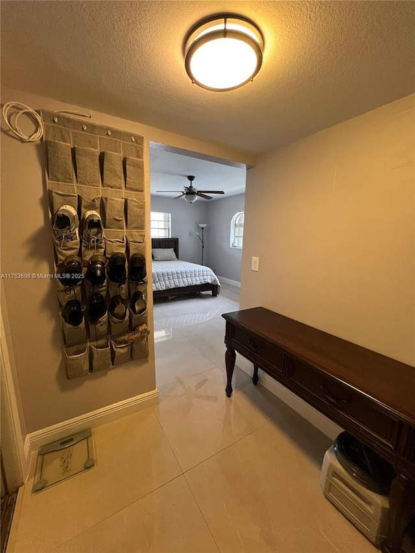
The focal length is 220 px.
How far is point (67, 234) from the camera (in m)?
1.27
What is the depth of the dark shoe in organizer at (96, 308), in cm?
141.2
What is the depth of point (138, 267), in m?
1.51
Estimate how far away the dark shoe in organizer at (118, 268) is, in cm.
143.5
